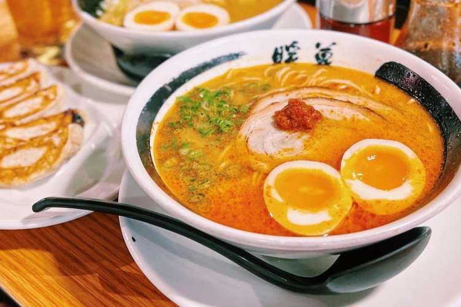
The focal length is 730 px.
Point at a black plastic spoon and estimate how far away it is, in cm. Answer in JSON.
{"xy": [330, 280], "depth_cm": 37.4}
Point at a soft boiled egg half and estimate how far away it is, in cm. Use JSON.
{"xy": [307, 197], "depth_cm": 39.9}
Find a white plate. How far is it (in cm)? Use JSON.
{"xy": [104, 59], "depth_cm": 63.3}
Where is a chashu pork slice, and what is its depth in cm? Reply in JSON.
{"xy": [291, 142], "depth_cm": 43.9}
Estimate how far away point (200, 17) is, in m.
0.617
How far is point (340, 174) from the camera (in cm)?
41.1
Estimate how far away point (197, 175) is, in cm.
42.6
